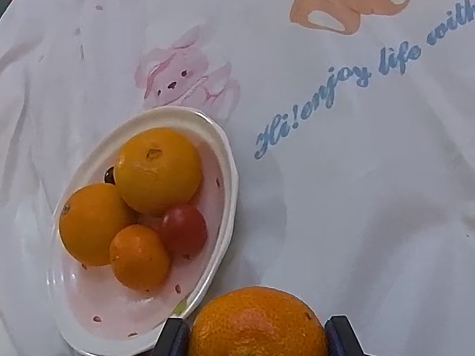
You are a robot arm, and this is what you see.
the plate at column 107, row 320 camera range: 27.0 centimeters
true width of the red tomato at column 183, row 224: 3.1 centimeters
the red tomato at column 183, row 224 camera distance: 24.1 centimeters
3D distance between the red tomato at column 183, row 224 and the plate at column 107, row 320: 10.2 centimeters
